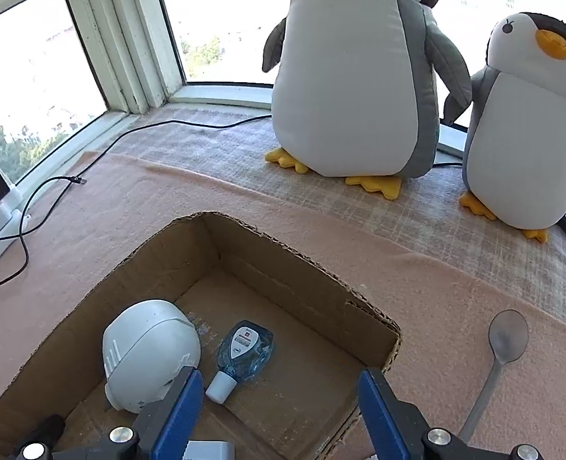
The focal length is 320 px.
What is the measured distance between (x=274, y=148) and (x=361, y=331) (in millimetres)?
275

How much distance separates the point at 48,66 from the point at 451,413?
2.318 feet

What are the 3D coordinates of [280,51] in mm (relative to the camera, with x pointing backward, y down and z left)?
(-314, -198, 2)

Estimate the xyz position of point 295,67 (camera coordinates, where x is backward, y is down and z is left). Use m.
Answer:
(-0.276, -0.155, -0.012)

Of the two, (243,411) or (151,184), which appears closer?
(243,411)

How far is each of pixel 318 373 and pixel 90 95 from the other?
0.613 metres

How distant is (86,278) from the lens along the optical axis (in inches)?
10.79

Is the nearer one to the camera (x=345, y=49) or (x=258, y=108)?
(x=345, y=49)

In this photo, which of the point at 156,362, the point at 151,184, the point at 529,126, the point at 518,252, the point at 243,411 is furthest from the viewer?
the point at 151,184

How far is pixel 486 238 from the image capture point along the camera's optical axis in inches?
10.08

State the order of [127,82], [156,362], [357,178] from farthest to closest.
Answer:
[127,82], [357,178], [156,362]

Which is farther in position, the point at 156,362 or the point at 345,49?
the point at 345,49

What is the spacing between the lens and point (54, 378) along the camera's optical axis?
0.164m

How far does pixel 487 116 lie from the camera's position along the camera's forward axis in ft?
0.739

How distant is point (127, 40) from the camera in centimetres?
44.9

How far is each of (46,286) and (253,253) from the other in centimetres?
24.8

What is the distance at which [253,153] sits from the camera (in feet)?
1.255

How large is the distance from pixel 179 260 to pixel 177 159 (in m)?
0.216

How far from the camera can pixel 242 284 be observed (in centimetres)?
24.1

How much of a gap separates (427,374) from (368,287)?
79mm

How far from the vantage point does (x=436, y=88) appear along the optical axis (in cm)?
25.6

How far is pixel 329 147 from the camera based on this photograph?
299mm

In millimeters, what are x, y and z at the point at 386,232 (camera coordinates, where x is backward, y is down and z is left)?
(-271, 0, -90)
